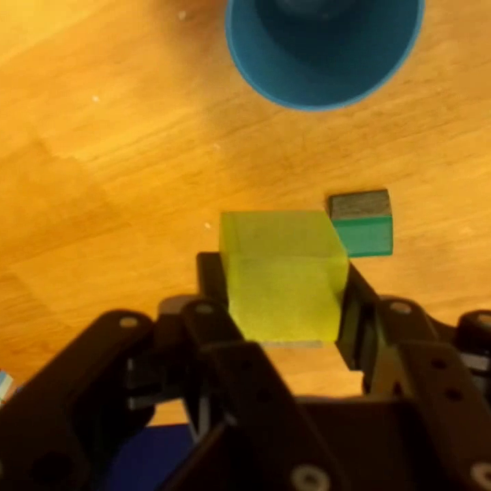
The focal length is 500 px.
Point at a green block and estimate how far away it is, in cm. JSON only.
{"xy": [366, 234], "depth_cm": 33.3}
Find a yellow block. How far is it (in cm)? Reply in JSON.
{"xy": [285, 279], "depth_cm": 14.5}
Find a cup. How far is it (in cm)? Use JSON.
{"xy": [322, 95], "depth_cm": 22.6}
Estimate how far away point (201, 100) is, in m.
0.33
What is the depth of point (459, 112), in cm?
30.0
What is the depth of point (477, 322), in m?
0.12
